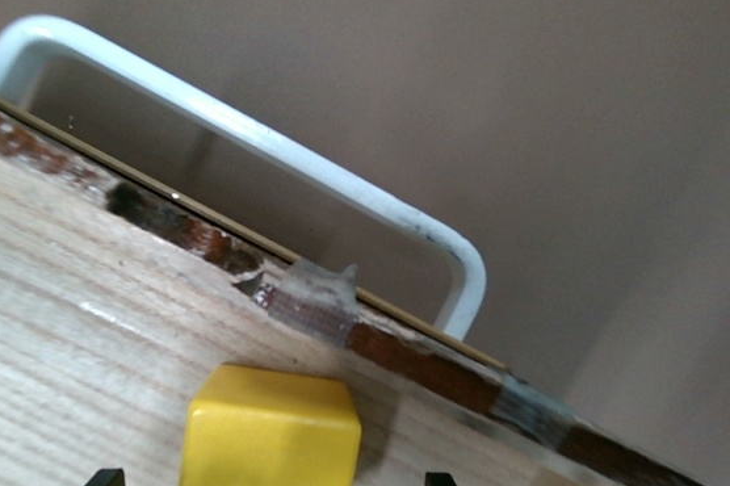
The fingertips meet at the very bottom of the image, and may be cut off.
how much left or right till im lined up with the white bar handle at (16,58)
(Unit: cm)
Roughly 7.8 centimeters left for the white bar handle at (16,58).
where's the yellow block at (271,436) from the tool tip, lateral vertical and depth
(Unit: cm)
Should be 0.1 centimeters left, 2.2 centimeters up and 1.5 centimeters back.
Tell me whether the white bar handle at (16,58) is above or below the gripper axis in the wrist view, and how far. (Unit: cm)
13.3 centimeters up in the tool frame.
